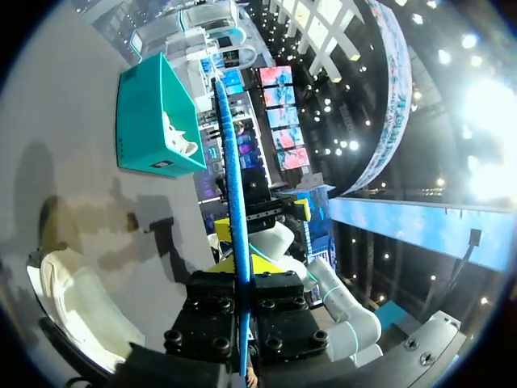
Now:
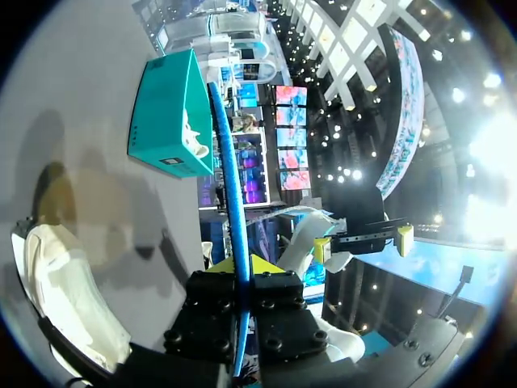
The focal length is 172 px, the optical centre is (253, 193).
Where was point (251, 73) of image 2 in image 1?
[232, 60]
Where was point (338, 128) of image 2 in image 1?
[328, 101]
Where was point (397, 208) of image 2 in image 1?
[398, 175]
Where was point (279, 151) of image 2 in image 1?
[273, 132]
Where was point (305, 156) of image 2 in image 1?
[300, 133]
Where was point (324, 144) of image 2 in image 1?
[316, 119]
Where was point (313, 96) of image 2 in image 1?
[298, 73]
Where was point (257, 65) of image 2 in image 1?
[236, 52]
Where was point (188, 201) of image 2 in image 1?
[186, 199]
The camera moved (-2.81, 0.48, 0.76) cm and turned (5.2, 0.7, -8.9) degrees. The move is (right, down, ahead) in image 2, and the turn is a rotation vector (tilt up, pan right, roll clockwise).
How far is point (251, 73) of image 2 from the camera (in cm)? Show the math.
Match in image 1: (232, 60)
Lens distortion: too large to triangulate
Estimated depth ≈ 421.6 cm
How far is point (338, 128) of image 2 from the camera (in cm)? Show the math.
Match in image 1: (328, 101)
Lens distortion: too large to triangulate
Estimated depth ≈ 482.6 cm
